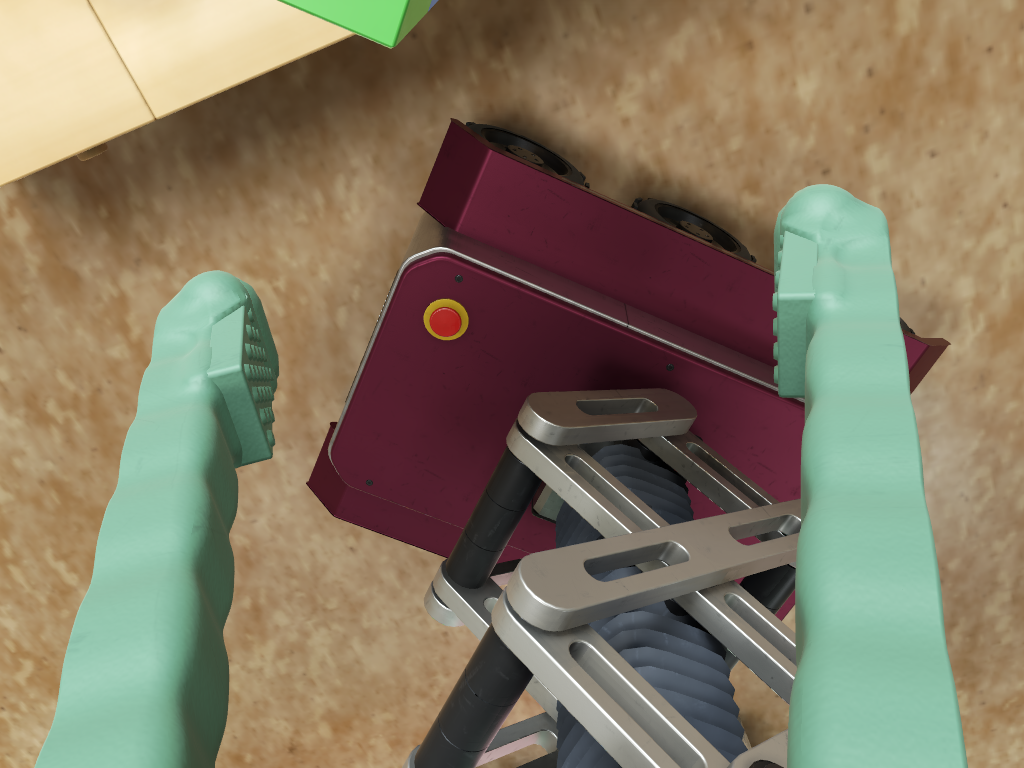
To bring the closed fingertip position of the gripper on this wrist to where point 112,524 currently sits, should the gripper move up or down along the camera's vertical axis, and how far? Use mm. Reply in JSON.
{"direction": "down", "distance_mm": 36}

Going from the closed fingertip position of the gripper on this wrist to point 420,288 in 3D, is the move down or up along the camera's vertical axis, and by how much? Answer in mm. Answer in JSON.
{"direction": "up", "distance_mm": 80}

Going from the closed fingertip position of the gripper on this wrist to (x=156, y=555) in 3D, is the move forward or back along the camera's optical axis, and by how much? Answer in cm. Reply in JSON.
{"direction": "back", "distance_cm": 7.2}

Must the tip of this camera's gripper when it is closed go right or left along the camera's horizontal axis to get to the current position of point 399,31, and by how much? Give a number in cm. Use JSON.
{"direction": "left", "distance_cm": 2.8}

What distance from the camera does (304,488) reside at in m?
1.37

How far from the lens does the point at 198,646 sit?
0.296 ft

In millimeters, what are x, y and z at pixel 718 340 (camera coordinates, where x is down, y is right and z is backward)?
(-49, 235, -1008)

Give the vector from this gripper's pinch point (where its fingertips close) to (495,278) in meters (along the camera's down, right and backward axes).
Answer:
(-0.090, -0.018, -0.738)

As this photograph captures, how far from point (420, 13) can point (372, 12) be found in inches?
1.83

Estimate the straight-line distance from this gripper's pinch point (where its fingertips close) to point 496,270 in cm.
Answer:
75.2

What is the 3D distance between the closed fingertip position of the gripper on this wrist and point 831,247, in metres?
0.06

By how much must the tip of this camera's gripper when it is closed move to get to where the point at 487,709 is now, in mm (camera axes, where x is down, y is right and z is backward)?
(246, -18, -446)

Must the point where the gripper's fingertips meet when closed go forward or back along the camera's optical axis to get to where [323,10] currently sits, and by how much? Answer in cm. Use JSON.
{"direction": "forward", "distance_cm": 4.1}

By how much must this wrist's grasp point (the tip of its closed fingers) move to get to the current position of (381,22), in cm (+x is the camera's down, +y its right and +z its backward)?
(-6.8, -3.2, -4.2)

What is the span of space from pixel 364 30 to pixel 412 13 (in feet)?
0.07

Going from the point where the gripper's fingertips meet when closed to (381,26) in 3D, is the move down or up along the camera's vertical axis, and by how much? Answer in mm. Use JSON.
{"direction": "up", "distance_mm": 68}

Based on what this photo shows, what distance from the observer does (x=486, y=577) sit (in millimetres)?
865

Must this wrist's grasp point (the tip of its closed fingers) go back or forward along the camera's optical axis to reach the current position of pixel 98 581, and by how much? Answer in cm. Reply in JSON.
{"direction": "back", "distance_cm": 7.4}

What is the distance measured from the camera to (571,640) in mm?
586
